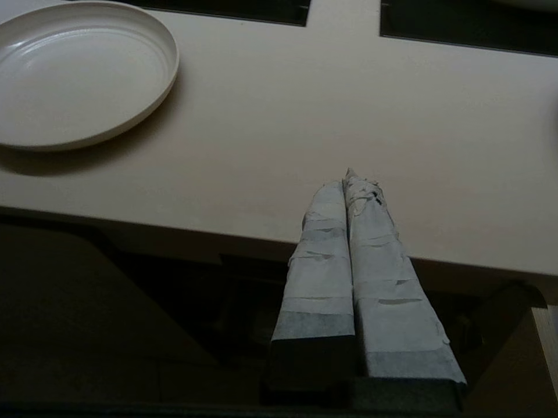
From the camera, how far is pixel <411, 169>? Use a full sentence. The estimated depth of pixel <411, 169> from the camera is 32.6 cm.
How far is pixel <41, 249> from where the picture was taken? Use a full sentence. From where the picture was taken, pixel <41, 249> is about 38.6 cm away.
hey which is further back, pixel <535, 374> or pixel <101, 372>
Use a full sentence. When pixel <535, 374> and pixel <101, 372> are compared by camera distance, the farther is pixel <101, 372>.
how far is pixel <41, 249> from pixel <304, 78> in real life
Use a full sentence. Going straight from pixel <304, 78> to pixel <41, 249> covers 31.6 cm.
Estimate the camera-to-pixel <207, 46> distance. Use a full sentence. From the lens, pixel <207, 46> is about 41.4 cm away.
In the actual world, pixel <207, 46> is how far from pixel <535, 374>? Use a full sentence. The distance from pixel <207, 46> to pixel <535, 374> is 45.0 cm.
